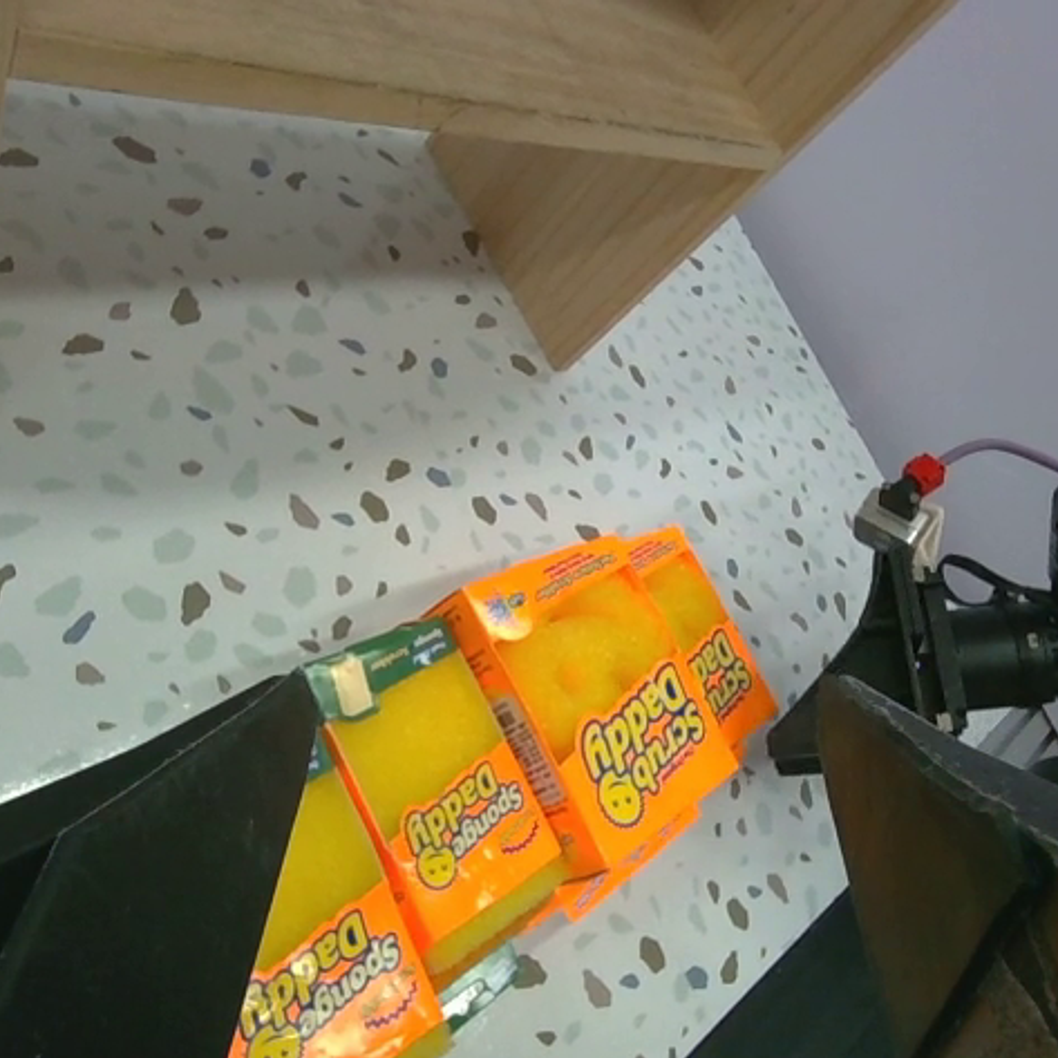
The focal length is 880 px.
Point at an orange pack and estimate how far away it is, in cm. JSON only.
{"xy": [737, 692], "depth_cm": 51.8}
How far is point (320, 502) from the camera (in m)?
0.443
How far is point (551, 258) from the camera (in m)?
0.587
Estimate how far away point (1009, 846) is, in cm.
8.0
